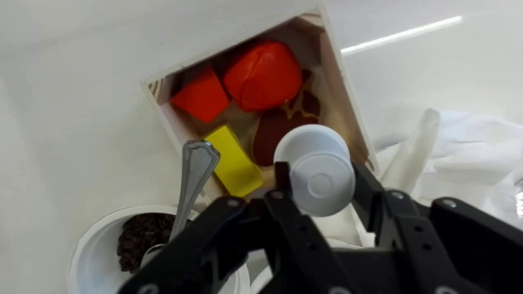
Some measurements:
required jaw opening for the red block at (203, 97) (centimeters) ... 3.4
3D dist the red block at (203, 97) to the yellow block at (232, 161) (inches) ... 2.3
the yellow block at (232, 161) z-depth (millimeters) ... 248
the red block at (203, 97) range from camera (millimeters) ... 222
